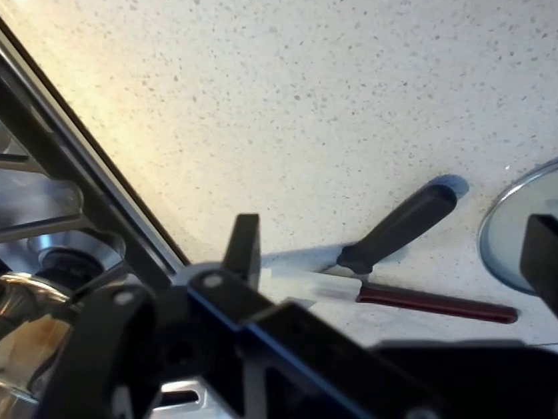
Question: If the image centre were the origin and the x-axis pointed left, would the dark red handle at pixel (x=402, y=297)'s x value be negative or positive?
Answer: Negative.

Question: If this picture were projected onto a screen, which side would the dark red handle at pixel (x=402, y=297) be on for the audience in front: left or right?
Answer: Right.

